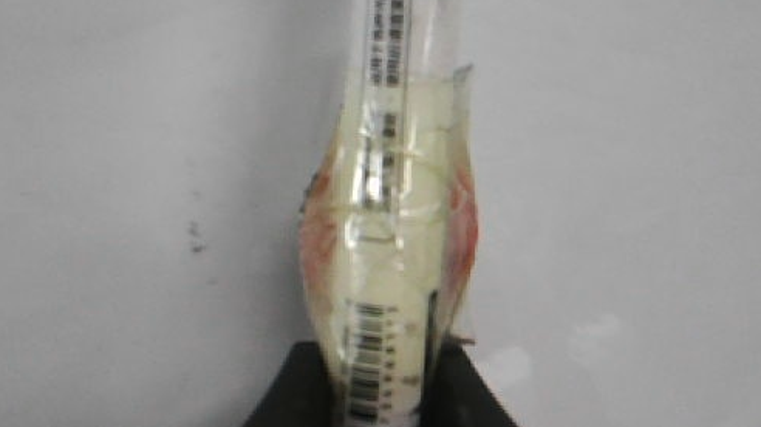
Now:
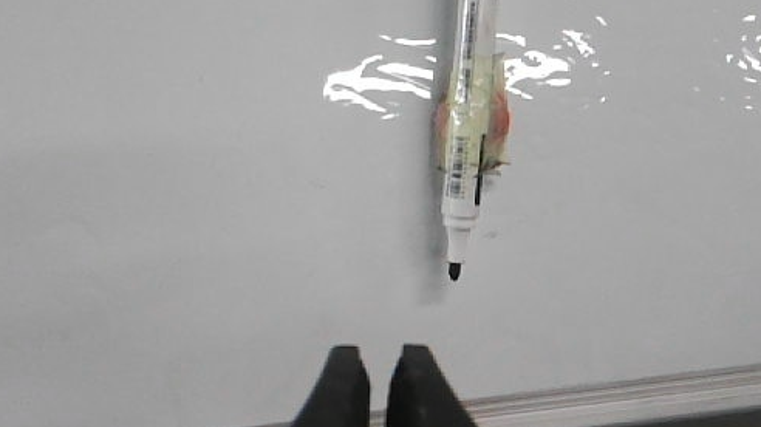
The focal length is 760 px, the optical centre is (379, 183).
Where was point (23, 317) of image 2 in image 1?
out of view
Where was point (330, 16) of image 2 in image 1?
out of view
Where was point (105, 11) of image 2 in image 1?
out of view
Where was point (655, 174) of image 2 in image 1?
[594, 201]
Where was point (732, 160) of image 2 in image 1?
[723, 147]
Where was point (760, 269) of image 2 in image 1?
out of view
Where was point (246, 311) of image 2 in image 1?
out of view
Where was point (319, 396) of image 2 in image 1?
on the gripper
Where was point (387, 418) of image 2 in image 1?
on the gripper
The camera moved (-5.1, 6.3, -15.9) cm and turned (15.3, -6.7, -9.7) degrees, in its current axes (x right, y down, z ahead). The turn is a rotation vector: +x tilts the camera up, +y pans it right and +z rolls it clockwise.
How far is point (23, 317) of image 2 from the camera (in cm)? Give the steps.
Match in image 1: out of view, so can't triangulate
Depth by eye ≈ 29.1 cm
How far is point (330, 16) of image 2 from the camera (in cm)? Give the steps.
Match in image 1: out of view, so can't triangulate
Depth by eye ≈ 29.6 cm
